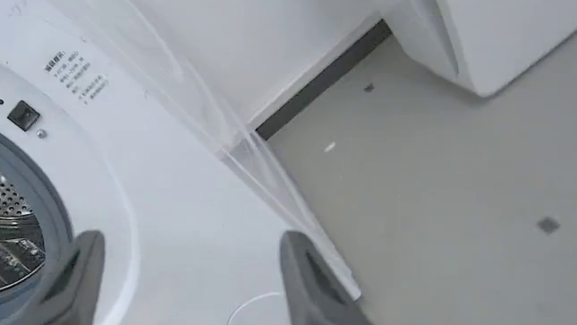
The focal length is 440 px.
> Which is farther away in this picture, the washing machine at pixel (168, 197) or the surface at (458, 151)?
The surface at (458, 151), by depth.
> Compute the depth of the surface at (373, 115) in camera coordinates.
87.1cm from the camera.
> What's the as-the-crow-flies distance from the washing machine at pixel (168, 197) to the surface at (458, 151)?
I get 45.6cm.
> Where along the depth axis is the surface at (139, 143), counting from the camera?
Roughly 39.3cm from the viewpoint.
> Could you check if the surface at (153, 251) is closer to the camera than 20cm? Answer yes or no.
no
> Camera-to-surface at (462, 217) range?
It's roughly 63.4cm from the lens.
